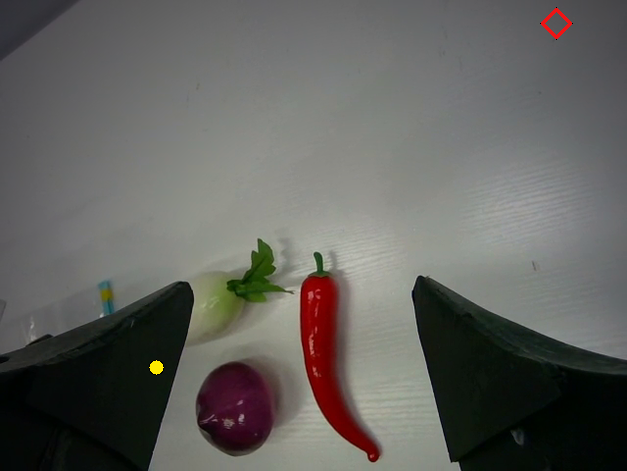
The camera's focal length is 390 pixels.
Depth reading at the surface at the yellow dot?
approximately 11.7 cm
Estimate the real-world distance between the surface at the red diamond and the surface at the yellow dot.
approximately 34.5 cm
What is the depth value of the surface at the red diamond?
approximately 28.3 cm
